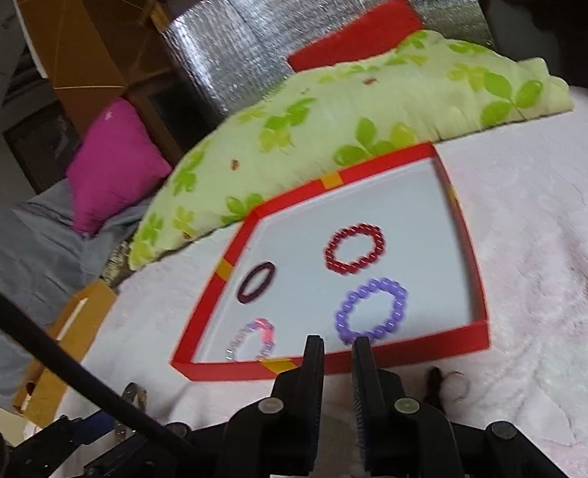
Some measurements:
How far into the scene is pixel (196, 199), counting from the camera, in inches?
Somewhere near 22 inches.

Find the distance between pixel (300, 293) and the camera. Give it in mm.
That's 289 millimetres.

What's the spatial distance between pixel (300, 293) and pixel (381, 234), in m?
The distance is about 0.09 metres.

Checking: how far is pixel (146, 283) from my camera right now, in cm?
57 centimetres from the camera.

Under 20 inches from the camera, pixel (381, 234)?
Yep

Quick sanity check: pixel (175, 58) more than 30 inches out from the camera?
Yep

